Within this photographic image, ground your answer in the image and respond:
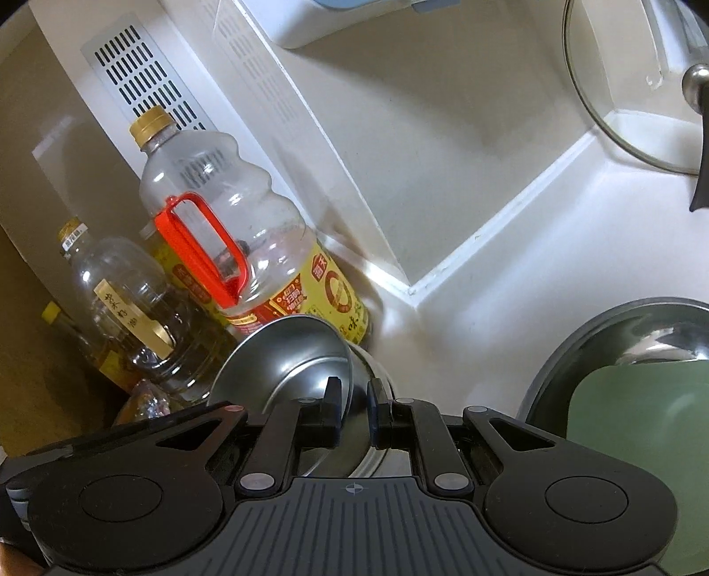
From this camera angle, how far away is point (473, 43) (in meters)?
0.198

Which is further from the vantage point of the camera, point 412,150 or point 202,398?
point 202,398

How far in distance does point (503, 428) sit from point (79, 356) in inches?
24.09

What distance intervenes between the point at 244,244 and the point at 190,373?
168mm

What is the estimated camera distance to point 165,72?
28.0 centimetres

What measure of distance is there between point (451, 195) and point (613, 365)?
180 millimetres

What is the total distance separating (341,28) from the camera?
0.152 m

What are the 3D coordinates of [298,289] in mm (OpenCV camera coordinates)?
(-41, -14, 259)

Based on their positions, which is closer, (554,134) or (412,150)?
(412,150)

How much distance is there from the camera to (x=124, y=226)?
1.235 feet

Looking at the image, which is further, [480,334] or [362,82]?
[480,334]

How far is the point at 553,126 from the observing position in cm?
27.5

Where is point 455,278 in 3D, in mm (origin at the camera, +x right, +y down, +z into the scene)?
(89, -25, 274)

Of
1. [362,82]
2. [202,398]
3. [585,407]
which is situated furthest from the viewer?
[202,398]

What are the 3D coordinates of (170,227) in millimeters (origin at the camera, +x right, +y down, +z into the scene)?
(-131, -57, 209)

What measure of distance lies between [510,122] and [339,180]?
17.6cm

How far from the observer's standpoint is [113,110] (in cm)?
27.0

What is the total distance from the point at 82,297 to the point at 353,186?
29.3 centimetres

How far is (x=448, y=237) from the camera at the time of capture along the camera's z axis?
270 millimetres

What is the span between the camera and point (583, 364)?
168 mm

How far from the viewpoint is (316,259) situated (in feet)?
0.895

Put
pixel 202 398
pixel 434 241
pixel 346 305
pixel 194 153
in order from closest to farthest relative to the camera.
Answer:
pixel 194 153 < pixel 434 241 < pixel 346 305 < pixel 202 398

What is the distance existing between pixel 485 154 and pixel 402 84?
0.102 meters
